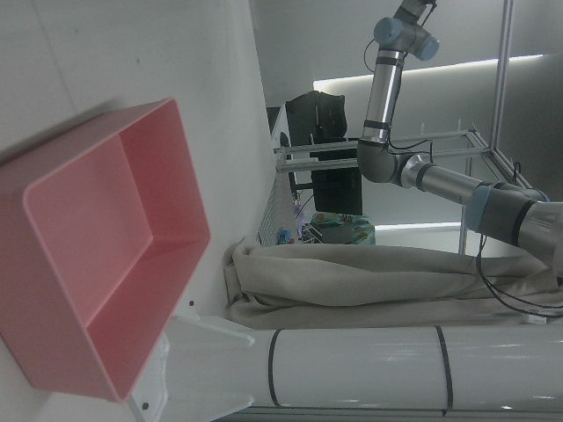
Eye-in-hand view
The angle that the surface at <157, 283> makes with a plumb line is 1°.
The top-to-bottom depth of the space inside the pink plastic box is 9.9 cm.
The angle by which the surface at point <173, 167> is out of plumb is 0°.
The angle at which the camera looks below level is 10°.
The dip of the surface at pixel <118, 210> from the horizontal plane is 1°.
